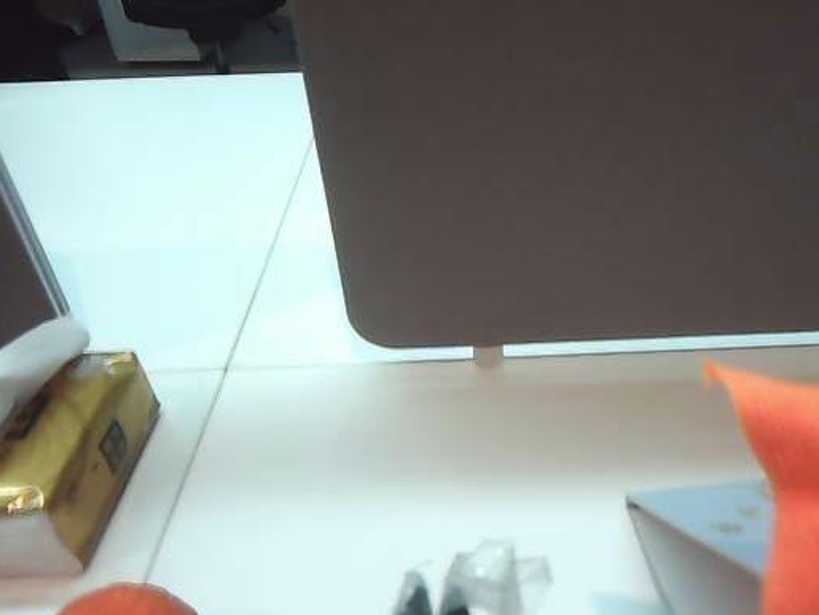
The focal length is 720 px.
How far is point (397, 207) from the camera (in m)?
0.467
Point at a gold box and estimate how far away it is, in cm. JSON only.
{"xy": [61, 462], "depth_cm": 40.1}
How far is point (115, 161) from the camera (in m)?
0.876
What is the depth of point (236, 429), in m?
0.504
